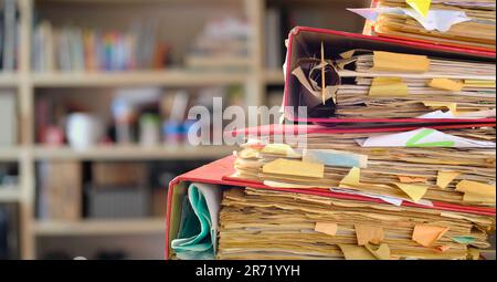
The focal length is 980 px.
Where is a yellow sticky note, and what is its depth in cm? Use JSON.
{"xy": [295, 168], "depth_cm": 98.9}
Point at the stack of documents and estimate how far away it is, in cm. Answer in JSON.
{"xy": [342, 228], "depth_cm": 99.6}
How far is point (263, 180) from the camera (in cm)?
99.1
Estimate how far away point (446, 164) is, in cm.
99.0
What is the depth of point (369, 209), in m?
0.994
